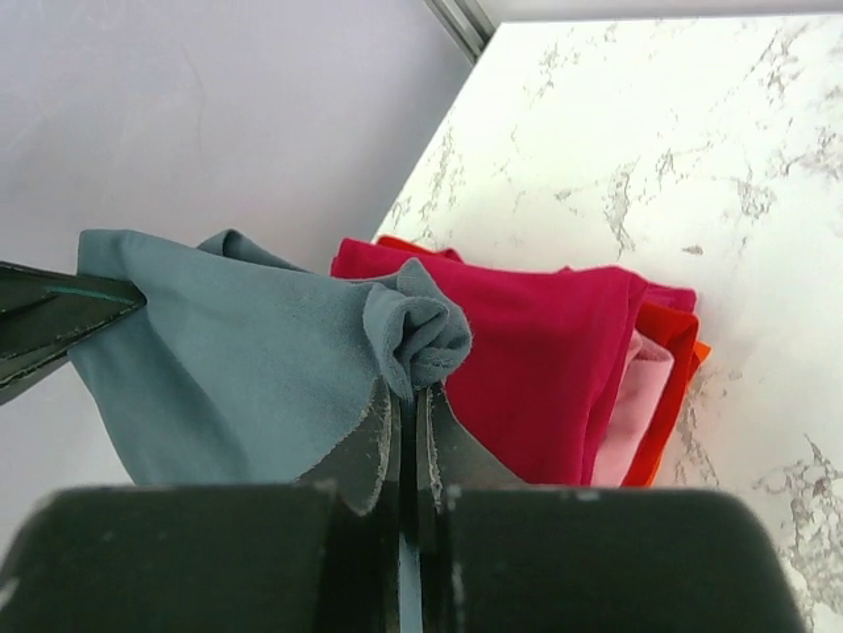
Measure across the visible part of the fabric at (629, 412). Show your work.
Actual size ≈ 1.8 cm
Endpoints: (614, 408), (650, 419)
Apparent size = √((650 − 614)² + (419 − 408)²) = 38 px
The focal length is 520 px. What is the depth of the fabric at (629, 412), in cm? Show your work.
Distance from the camera = focal length × actual size / apparent size = 520 × 1.8 / 38 = 24.6 cm
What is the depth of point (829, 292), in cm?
26.9
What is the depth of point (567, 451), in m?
0.23
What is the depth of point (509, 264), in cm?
40.5
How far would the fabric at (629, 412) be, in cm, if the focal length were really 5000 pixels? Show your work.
Distance from the camera = focal length × actual size / apparent size = 5000 × 1.8 / 38 = 236.8 cm
